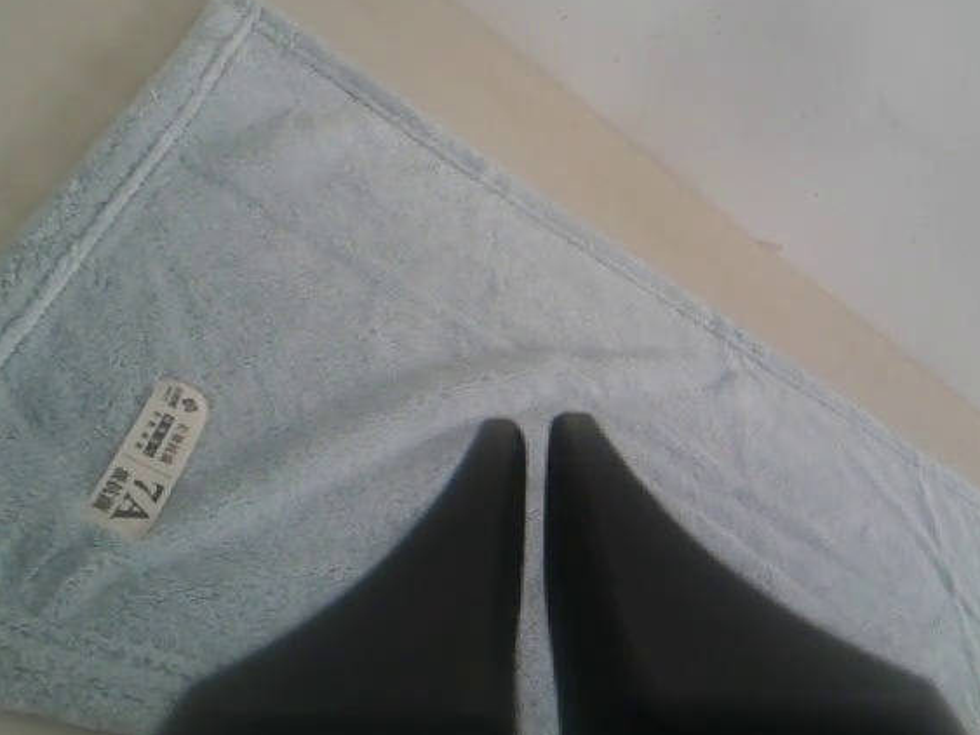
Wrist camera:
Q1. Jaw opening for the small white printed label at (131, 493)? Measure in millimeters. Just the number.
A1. 20

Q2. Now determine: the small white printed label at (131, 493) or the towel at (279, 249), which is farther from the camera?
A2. towel

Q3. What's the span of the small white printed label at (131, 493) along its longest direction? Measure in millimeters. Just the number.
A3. 58

